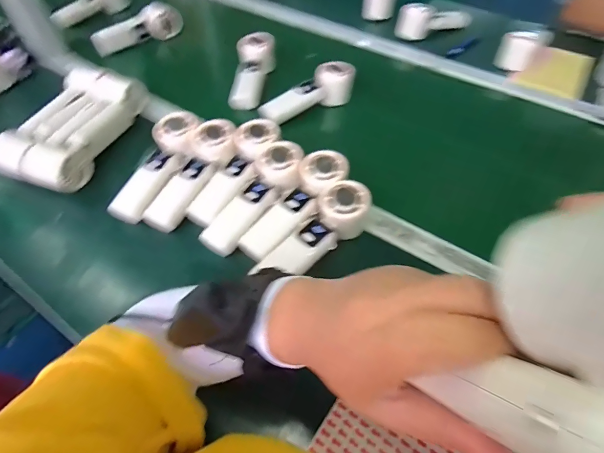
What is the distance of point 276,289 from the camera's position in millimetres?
221

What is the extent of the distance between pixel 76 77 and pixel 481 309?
669 millimetres

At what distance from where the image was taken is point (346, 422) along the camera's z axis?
1.034 feet

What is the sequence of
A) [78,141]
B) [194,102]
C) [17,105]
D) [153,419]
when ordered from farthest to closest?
[194,102]
[17,105]
[78,141]
[153,419]

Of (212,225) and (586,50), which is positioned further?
(586,50)

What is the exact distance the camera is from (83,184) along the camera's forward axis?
49.0cm

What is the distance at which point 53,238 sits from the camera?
44.5 cm

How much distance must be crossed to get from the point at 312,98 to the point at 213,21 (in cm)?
63.3

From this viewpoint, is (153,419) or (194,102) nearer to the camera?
(153,419)

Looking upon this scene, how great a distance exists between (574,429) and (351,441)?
262 millimetres

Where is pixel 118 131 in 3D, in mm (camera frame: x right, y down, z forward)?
(-286, -149, 541)

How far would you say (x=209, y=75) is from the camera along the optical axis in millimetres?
1102

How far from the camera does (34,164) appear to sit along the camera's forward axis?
0.450 m

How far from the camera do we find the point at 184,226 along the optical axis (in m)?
0.449

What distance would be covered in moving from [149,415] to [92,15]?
94.2cm

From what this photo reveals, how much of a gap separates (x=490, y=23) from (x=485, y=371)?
0.924 m

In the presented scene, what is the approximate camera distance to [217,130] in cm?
47.7

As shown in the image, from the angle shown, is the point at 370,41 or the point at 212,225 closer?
the point at 212,225

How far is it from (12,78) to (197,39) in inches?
20.16

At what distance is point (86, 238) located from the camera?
0.434 m

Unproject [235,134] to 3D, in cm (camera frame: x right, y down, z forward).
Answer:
(-9.1, -12.7, 47.9)

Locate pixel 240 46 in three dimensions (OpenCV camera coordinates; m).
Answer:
(-0.114, -0.335, 0.645)

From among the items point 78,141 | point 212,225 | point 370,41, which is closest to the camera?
point 212,225
